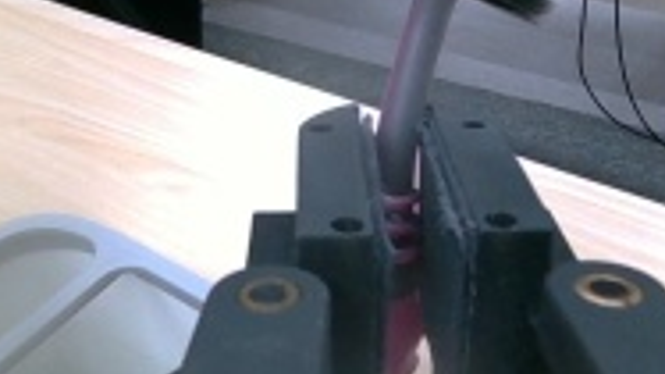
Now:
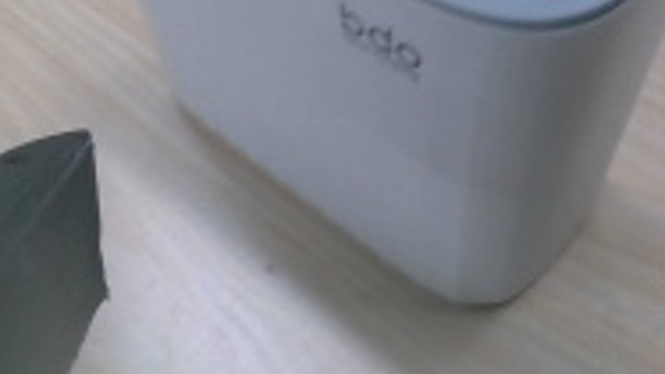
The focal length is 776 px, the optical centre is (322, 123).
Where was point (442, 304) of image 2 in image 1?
out of view
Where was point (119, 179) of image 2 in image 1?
out of view
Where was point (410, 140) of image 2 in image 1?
out of view
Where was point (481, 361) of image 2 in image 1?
out of view
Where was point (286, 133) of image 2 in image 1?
out of view
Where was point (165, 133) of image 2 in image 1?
out of view
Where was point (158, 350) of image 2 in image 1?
out of view
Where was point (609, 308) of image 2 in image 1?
out of view
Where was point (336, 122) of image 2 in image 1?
out of view
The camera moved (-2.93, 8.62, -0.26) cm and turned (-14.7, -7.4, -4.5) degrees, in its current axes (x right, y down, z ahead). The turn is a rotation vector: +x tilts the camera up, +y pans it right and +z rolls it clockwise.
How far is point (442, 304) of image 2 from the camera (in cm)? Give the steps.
Match in image 1: out of view, so can't triangulate
Depth: about 21.8 cm
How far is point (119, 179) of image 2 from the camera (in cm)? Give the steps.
Match in image 1: out of view, so can't triangulate
Depth: about 25.6 cm
